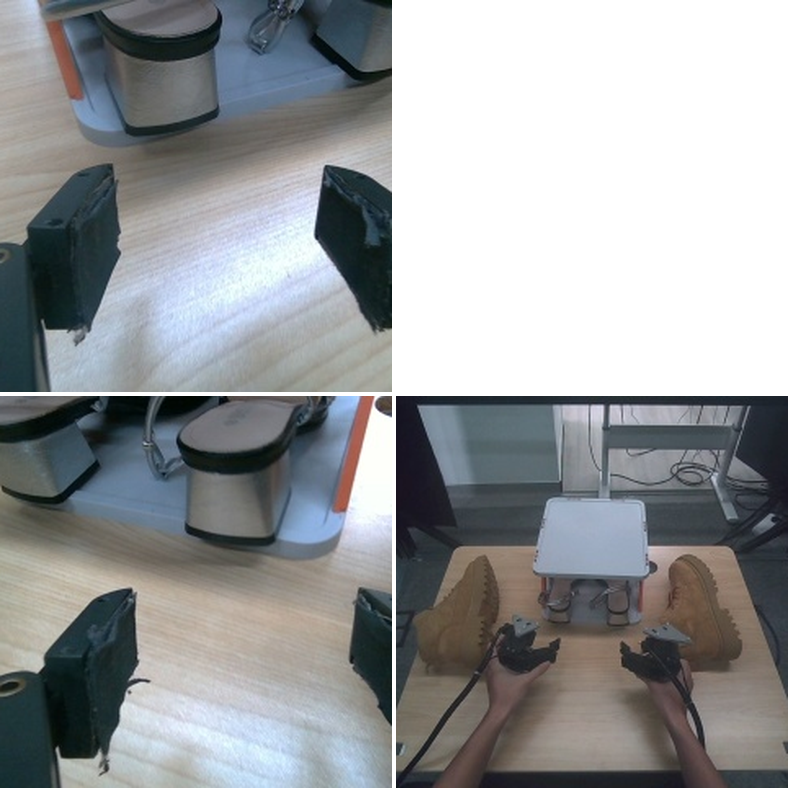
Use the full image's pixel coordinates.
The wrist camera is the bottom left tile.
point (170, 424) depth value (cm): 28.9
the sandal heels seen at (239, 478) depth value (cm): 16.3
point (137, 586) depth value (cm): 19.6
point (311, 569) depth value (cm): 18.8
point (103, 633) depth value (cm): 7.6
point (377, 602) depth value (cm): 8.8
